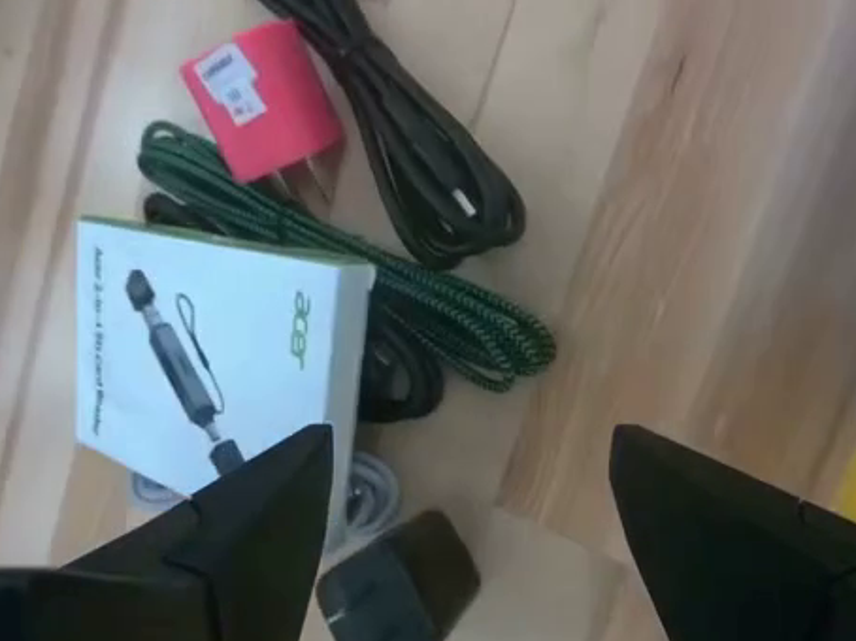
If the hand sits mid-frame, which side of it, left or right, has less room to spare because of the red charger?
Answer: Left
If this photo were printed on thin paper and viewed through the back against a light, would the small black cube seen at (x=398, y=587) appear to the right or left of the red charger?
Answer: Left
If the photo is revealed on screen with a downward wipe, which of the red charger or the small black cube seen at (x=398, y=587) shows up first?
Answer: The red charger
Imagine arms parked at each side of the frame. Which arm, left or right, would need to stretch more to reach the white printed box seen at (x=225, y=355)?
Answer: Right
